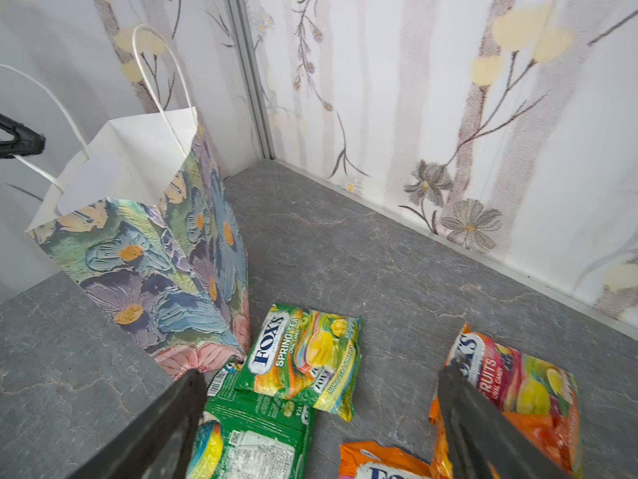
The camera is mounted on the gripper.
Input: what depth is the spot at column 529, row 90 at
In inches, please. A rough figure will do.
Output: 14 inches
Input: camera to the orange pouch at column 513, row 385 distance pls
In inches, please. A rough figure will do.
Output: 12 inches
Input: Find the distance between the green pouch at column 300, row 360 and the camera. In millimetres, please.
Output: 351 millimetres
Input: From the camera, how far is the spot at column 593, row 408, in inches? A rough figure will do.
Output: 13 inches
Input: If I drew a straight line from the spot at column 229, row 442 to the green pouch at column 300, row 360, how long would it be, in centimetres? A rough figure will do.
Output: 11 centimetres
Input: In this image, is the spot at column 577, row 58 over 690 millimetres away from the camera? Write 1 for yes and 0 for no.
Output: 0
